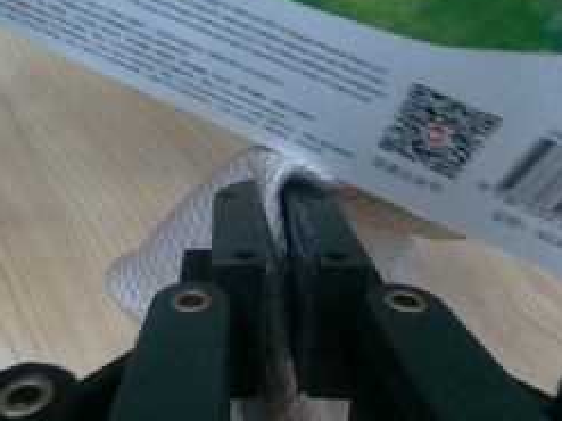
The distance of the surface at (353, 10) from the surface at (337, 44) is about 0.6 cm.
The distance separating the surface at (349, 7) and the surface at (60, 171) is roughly 18.6 cm.
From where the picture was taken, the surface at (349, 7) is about 7.7 cm away.
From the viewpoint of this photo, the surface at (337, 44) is 8.2 cm away.
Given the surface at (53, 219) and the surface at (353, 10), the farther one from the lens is the surface at (53, 219).
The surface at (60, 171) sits 22.3 cm from the camera.
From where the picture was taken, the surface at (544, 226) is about 9.5 cm away.
